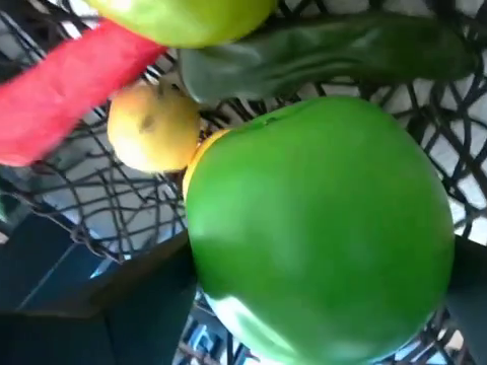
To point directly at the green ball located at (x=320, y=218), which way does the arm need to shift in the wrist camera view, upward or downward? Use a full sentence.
In my own camera frame, to point at the green ball located at (x=320, y=218) I have to go up.
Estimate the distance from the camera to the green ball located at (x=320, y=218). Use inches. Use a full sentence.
The green ball located at (x=320, y=218) sits 3 in from the camera.
